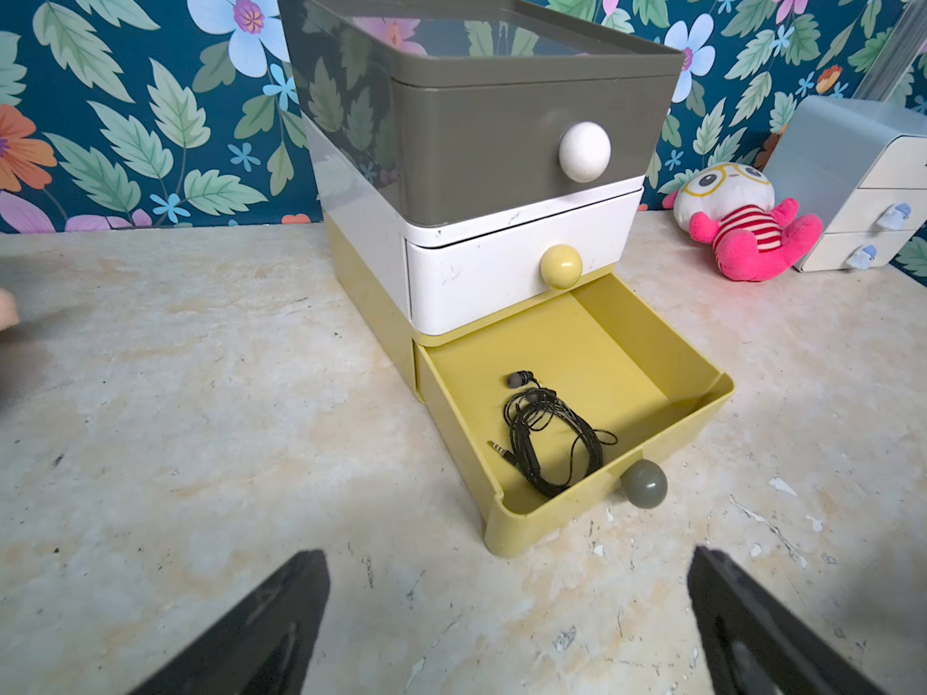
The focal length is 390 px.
the white drawer located at (478, 276) distance (gripper tips) - 17.7 centimeters
